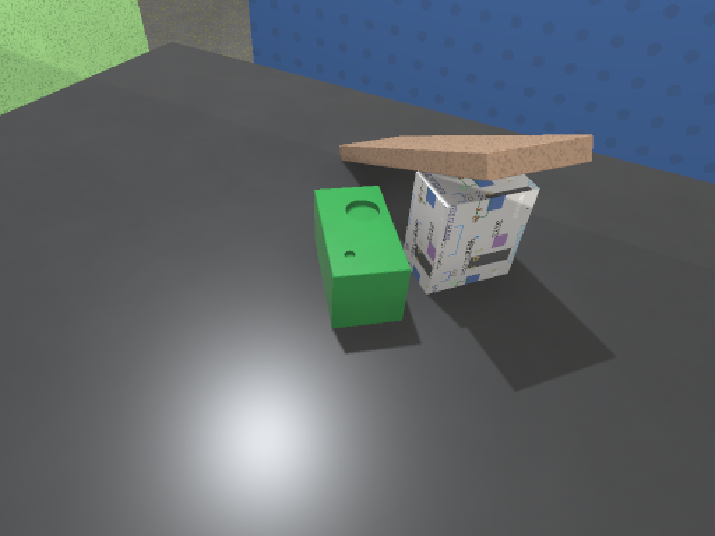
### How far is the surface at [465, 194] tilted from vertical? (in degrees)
89

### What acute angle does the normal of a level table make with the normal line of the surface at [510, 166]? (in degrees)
62

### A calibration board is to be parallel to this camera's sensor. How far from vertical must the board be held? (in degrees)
44

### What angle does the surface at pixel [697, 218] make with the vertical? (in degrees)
90

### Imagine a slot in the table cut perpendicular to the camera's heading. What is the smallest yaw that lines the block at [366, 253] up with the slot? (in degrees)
79

